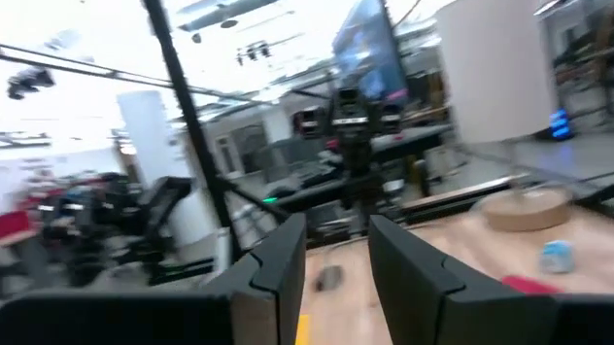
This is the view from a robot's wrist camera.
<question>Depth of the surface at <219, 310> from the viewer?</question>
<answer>Close to 0.035 m.</answer>
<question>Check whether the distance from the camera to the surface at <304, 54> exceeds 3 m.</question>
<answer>Yes.</answer>
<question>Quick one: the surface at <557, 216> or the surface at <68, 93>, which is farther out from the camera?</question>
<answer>The surface at <68, 93> is the farther one.</answer>
